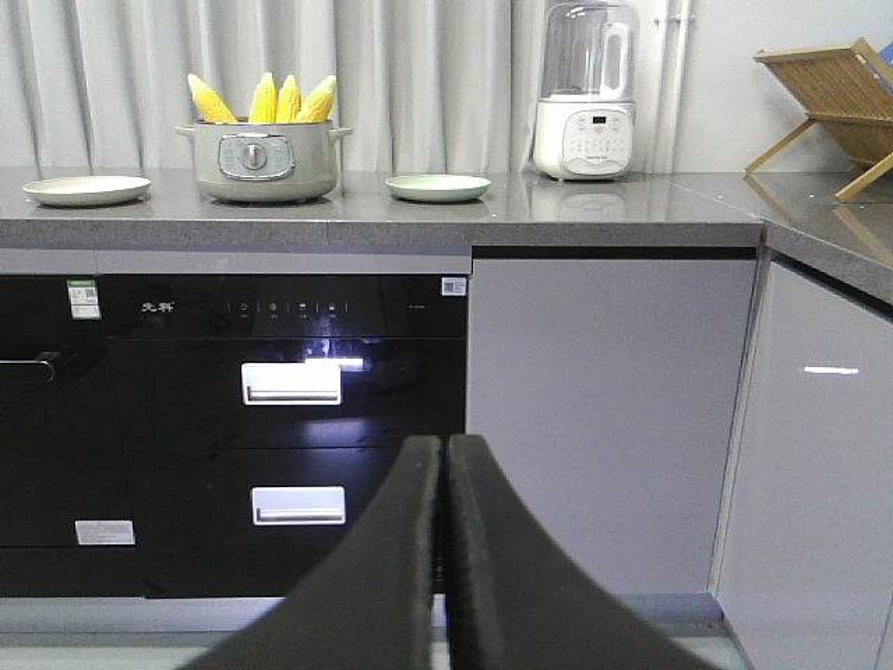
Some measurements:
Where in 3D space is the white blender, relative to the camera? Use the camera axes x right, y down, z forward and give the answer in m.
(0.280, -0.426, 1.436)
